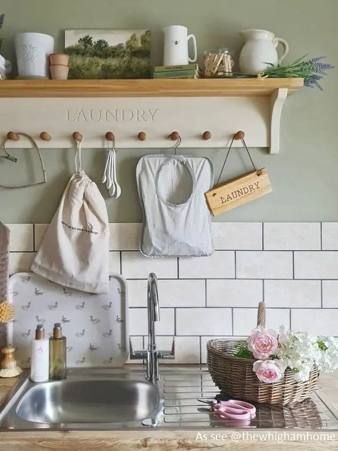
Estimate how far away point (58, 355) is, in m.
1.59
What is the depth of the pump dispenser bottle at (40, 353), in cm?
154.4
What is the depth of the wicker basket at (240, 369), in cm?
133.7
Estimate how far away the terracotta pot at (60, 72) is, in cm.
156.8
